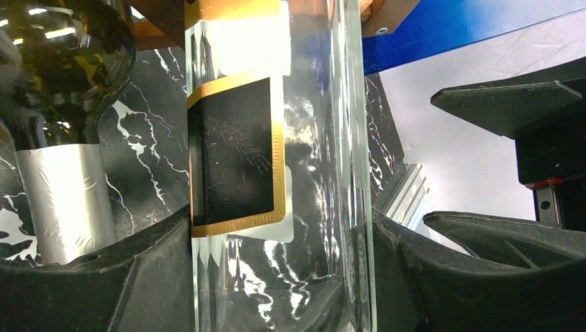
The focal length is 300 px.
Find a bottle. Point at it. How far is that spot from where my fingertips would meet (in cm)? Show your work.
Where the fingertips would meet: at (282, 204), depth ~ 14.9 cm
Bottle: at (283, 263), depth ~ 9.6 cm
Ahead = object depth - fingertip depth = 9.6 - 14.9 = -5.3 cm
Right of the fingertips ~ 0.1 cm
Down from the fingertips ~ 1.2 cm
Total distance = sqrt(ahead**2 + right**2 + down**2) = sqrt((-5.3)**2 + 0.1**2 + 1.2**2) = 5.4 cm
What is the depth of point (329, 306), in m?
0.09
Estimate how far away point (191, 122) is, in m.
0.11
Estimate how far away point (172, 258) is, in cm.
9.7
